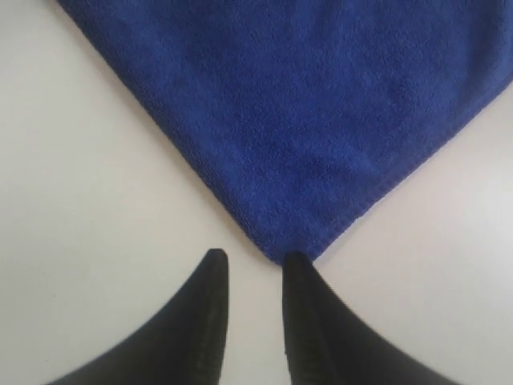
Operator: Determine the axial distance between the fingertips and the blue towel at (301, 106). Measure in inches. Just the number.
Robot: 4.2
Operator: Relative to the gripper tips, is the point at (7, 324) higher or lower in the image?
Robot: lower
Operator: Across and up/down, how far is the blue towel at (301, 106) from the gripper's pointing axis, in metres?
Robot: 0.026 right, 0.034 up
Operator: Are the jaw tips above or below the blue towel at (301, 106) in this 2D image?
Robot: below
